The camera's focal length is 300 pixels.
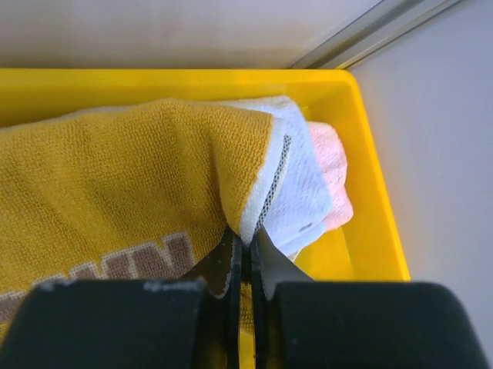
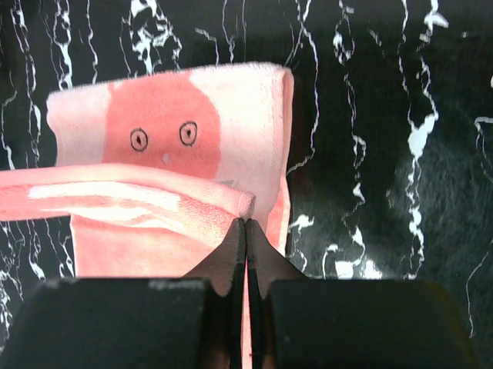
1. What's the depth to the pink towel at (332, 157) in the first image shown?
Estimated at 12.1 in.
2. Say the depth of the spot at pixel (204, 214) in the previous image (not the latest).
Its depth is about 5.6 in.
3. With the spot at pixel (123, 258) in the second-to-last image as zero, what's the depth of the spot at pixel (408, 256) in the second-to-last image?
It's 6.6 in deeper.
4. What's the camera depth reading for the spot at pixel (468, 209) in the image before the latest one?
Roughly 10.2 in.
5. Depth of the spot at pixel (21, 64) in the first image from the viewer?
7.0 in, roughly.
